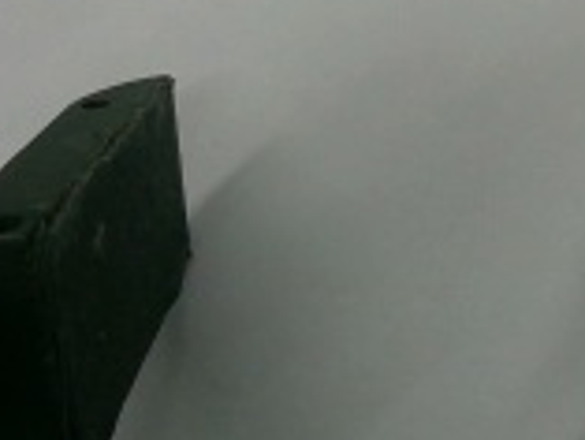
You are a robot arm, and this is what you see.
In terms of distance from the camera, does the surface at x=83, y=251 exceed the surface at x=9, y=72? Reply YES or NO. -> NO.
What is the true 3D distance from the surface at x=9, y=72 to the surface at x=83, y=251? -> 2 inches.
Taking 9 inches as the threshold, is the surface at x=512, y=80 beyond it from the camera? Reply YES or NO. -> NO.
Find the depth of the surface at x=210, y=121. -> 5 inches.
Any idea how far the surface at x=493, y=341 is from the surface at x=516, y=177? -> 1 inch.
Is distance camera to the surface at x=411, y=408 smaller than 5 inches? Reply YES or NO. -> YES.
